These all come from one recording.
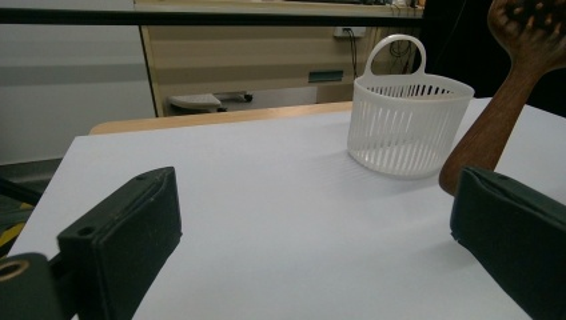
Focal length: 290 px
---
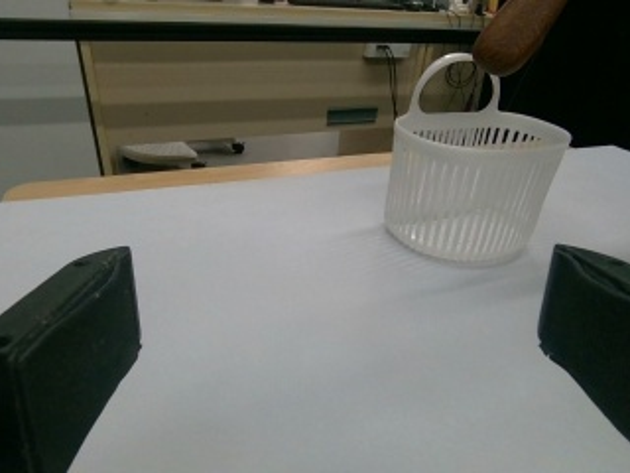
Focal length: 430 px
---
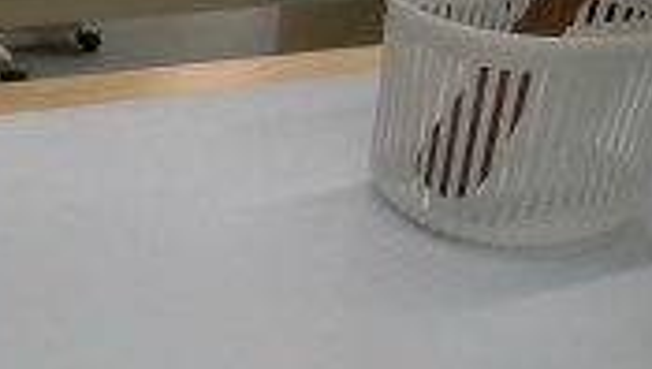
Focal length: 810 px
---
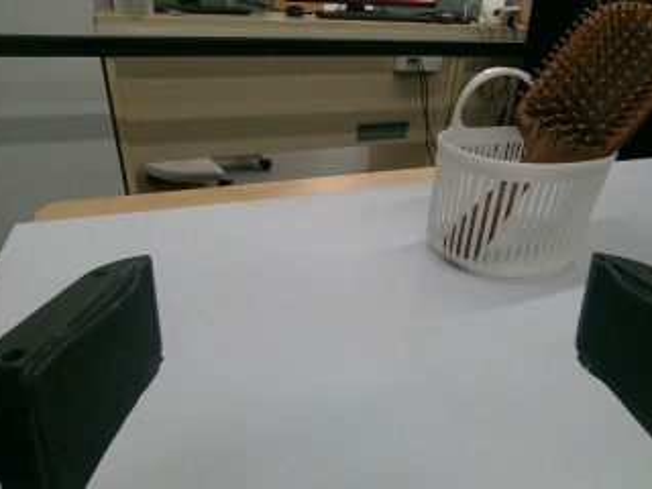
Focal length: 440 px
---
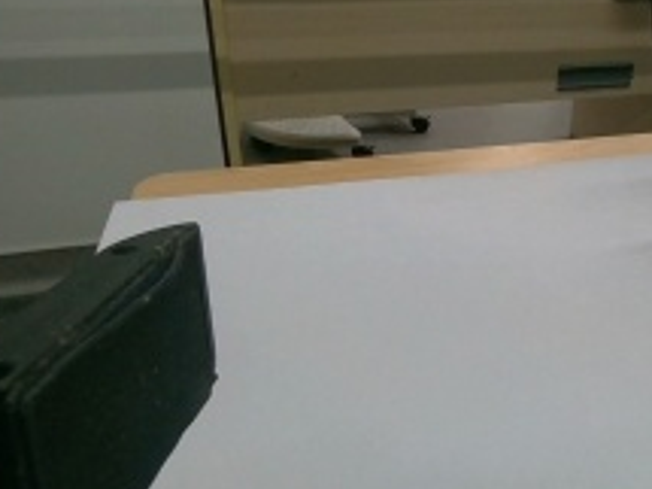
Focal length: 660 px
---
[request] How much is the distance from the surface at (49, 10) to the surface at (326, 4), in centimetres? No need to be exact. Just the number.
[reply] 51
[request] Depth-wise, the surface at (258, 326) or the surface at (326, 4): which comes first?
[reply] surface at (258, 326)
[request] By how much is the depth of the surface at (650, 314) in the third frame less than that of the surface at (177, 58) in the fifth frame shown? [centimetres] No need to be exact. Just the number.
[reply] 105
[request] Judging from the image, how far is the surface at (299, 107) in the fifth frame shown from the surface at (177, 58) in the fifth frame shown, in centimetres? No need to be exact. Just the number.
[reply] 27
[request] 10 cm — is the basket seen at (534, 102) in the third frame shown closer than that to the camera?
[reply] no
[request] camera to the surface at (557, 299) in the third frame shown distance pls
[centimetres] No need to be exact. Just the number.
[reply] 32
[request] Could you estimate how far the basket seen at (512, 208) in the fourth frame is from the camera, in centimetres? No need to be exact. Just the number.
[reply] 31
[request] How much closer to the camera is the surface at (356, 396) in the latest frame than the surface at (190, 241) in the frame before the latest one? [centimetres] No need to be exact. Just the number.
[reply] 9
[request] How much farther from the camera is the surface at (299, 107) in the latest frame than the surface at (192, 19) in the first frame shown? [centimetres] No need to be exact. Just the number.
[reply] 52
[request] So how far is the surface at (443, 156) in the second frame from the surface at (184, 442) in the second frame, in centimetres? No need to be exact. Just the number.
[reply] 24
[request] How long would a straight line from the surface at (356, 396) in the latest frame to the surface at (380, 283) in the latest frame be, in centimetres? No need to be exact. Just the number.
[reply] 8
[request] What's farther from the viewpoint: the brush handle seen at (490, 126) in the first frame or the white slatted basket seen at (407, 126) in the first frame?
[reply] white slatted basket
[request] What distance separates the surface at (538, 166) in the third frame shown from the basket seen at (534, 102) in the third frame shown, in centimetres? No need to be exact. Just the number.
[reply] 3
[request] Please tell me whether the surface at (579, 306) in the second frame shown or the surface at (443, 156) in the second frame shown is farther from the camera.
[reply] surface at (443, 156) in the second frame shown
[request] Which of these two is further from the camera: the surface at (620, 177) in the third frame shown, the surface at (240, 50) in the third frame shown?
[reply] surface at (240, 50) in the third frame shown
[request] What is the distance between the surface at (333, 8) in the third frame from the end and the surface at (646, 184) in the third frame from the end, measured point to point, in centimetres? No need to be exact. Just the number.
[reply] 162
